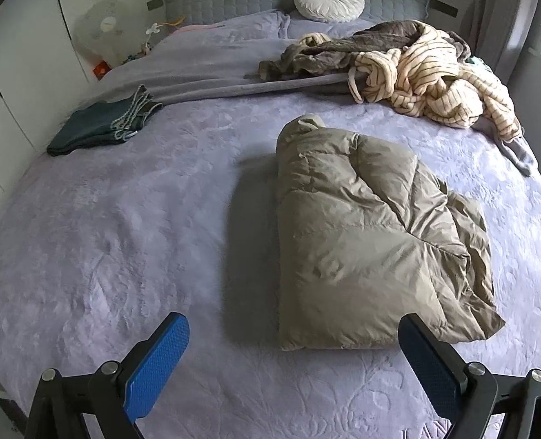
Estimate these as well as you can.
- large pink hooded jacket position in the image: no large pink hooded jacket visible
- camera-to-point at (255, 433) distance: 21.2 cm
- folded dark garment pixel: (102, 126)
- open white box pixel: no open white box in view
- folded khaki puffer jacket pixel: (367, 249)
